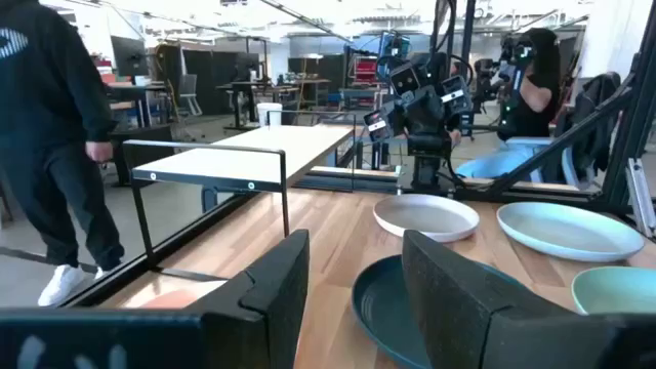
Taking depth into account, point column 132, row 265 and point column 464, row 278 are 18.7 in apart.
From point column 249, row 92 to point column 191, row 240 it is 171.5 in.
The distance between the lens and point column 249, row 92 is 180.0 in.
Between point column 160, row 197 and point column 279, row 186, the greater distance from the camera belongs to point column 160, row 197.
